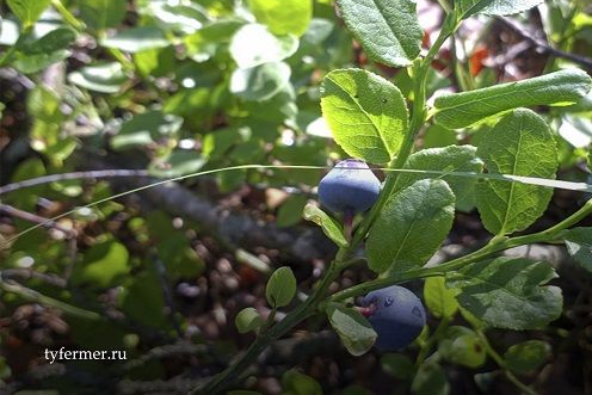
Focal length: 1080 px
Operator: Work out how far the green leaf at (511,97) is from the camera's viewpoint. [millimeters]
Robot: It's 133 mm away.
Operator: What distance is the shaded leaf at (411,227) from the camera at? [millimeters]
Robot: About 136 mm from the camera.
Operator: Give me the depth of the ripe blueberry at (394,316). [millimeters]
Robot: Approximately 142 mm.
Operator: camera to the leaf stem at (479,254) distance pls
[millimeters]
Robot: I'd estimate 141 mm.
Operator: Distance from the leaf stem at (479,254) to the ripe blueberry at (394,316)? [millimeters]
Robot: Best guess: 14 mm.
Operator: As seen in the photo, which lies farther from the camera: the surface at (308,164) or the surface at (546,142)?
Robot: The farther one is the surface at (308,164).
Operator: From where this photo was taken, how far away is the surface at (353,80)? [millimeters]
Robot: 137 mm from the camera.
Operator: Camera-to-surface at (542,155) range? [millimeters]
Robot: Roughly 140 mm.
